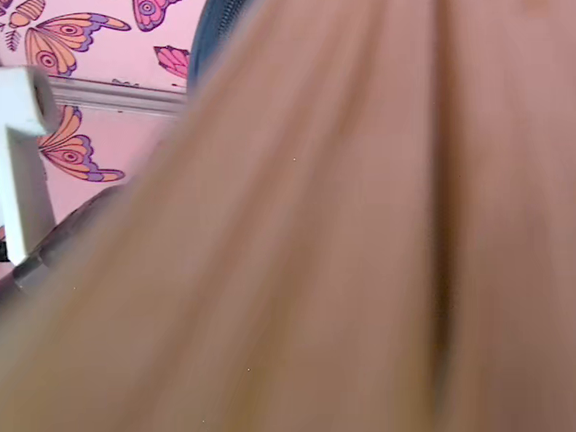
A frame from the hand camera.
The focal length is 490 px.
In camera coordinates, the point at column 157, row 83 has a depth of 0.979 m.
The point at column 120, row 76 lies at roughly 0.960 m from the camera.
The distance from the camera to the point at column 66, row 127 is 0.955 m.
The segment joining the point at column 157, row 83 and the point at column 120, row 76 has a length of 0.058 m.
